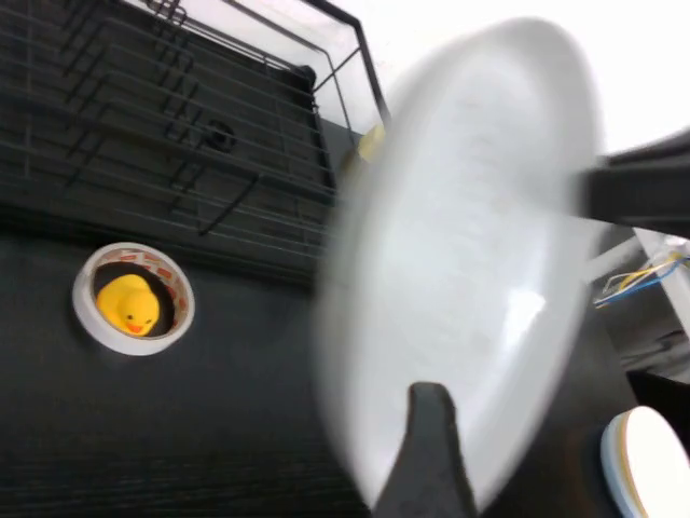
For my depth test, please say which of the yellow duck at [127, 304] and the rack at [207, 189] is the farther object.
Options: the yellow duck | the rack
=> the rack
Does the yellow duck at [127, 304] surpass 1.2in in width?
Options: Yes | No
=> Yes
